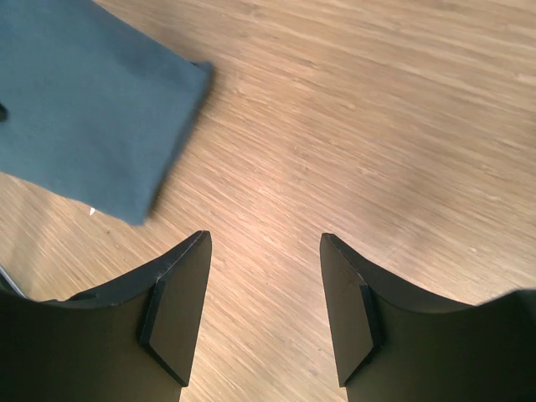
The forward distance from the fingertips along the gripper's pointing direction to the blue cloth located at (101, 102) is 204 mm.
The side offset from the fingertips to the blue cloth works out to 167 mm left.
